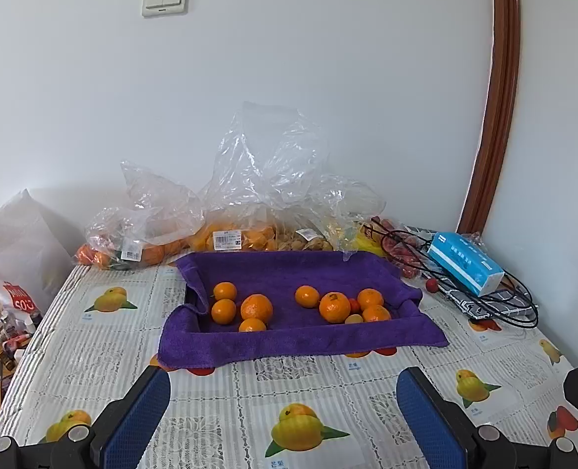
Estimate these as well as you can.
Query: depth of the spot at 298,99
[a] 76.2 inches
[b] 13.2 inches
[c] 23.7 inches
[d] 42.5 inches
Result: [c] 23.7 inches
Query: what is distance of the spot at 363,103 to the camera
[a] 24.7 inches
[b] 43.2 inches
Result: [a] 24.7 inches
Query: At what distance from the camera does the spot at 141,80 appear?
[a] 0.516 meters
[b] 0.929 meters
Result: [a] 0.516 meters
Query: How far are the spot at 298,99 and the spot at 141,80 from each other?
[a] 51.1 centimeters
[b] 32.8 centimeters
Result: [b] 32.8 centimeters
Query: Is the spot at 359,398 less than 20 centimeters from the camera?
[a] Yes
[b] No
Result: [b] No
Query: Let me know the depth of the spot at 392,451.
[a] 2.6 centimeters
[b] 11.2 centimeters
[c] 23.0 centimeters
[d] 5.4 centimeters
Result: [c] 23.0 centimeters
